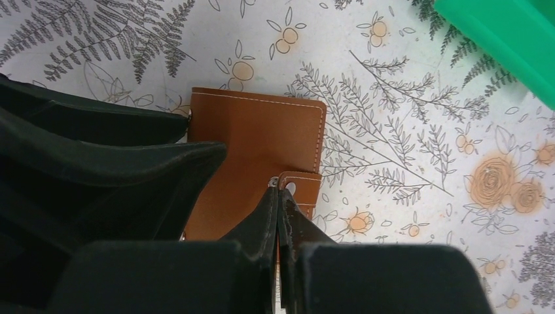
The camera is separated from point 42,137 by 5.9 cm.
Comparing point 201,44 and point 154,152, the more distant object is point 201,44.
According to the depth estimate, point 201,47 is 16.5 cm from the camera.
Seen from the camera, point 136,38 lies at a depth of 15.7 cm.
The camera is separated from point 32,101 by 9.1 cm.
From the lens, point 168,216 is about 12.4 cm away.
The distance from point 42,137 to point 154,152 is 4.5 cm.
